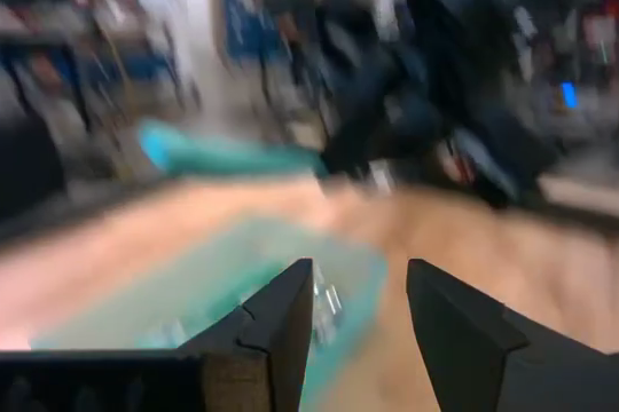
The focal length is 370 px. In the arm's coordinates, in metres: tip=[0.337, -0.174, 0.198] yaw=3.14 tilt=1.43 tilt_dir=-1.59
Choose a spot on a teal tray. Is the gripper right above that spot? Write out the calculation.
Teal tray: at (180, 298)
Where the gripper would land: below the image
Gap right in the image ≈ -0.151 m
Gap up in the image ≈ 0.223 m
Image right, in the arm's axes = (cos(yaw), sin(yaw)) = (cos(3.14), sin(3.14)) = (-1.000, 0.002)
Image up, in the arm's axes = (-sin(yaw), cos(yaw)) = (-0.002, -1.000)
Move = gap right × image right + gap up × image up = -0.151 × (-1.000, 0.002) + 0.223 × (-0.002, -1.000) = (0.151, -0.223) m
Target = tip + move = (0.337, -0.174) + (0.151, -0.223) = (0.488, -0.397) m
Distance to move = √(0.151² + (-0.223)²) = 0.269 m
Lined up (within 0.02 m)? 0.269 ≥ 0.02, so no
